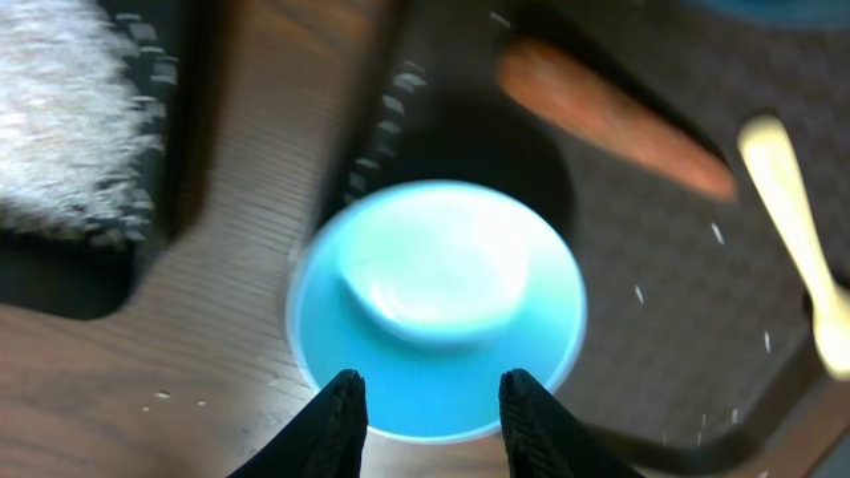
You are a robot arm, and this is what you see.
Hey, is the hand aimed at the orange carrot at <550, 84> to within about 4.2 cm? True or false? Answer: false
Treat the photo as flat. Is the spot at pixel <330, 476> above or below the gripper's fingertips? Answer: below
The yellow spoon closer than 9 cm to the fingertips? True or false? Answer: false
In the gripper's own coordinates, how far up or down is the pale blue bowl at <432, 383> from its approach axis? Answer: 8.7 cm down
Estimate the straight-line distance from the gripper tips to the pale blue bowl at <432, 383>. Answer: 12.6 cm
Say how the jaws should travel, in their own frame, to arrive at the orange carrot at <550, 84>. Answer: 4.8 cm right, 5.3 cm up, 10.7 cm forward
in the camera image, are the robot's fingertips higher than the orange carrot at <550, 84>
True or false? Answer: false
